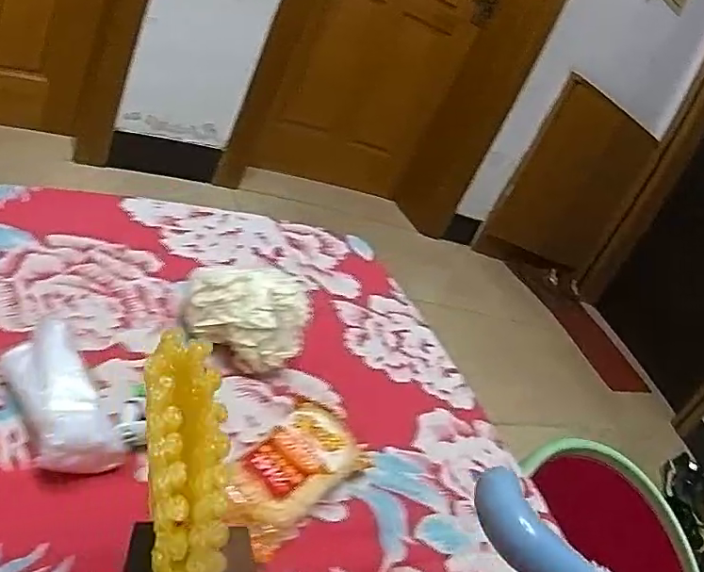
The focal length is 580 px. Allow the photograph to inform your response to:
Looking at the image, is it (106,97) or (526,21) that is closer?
(106,97)

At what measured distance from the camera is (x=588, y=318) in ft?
8.545

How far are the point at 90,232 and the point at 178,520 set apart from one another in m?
0.302

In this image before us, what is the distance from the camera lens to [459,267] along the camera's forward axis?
7.295 ft

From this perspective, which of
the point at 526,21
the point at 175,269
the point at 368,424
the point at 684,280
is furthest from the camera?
the point at 684,280

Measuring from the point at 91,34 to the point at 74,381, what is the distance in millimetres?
1700

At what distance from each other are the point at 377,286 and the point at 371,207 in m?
1.863

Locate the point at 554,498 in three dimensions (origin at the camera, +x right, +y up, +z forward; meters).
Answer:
(0.193, -0.179, 0.483)

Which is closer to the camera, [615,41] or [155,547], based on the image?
[155,547]

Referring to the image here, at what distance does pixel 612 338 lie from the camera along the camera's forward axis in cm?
258.5

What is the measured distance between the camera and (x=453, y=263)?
2.231 metres

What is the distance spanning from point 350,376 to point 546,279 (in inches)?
95.37

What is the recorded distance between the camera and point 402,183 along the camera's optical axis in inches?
96.18

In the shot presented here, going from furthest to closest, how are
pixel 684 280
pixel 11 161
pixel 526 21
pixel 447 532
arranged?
pixel 684 280 → pixel 526 21 → pixel 11 161 → pixel 447 532

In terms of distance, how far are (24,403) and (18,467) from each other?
2.7 centimetres

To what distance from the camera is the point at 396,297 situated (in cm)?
46.4

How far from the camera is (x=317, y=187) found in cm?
221.3

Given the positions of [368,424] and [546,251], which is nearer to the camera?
[368,424]

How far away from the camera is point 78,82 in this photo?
1.613 meters

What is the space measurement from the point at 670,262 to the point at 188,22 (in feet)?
7.504

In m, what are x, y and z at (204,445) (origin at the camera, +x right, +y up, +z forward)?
(-0.028, -0.030, 0.105)

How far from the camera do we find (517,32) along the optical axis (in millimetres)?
1978

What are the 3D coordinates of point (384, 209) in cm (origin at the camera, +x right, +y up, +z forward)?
(14.0, 30.9, 234.9)
